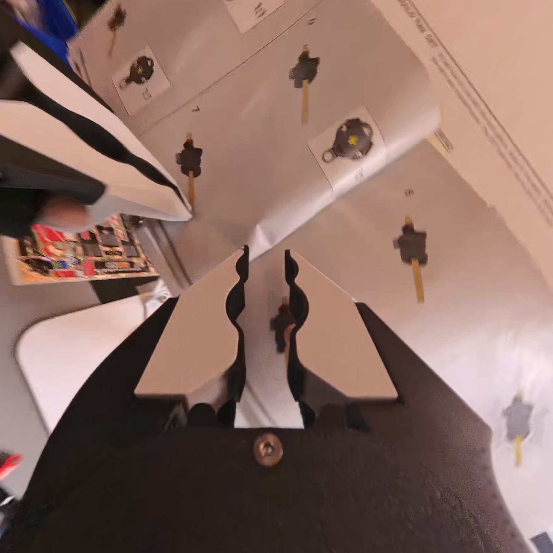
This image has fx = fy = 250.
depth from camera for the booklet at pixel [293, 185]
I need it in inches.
It's about 6.4 in away.
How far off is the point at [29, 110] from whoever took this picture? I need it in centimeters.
9.4 cm from the camera.
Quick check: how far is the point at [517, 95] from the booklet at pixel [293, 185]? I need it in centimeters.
Somewhere around 15.9 cm.
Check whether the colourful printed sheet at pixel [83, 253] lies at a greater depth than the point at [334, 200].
Yes.
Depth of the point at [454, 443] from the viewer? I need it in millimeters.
Estimated at 56 mm.
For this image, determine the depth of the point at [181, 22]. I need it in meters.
0.183 m, roughly.
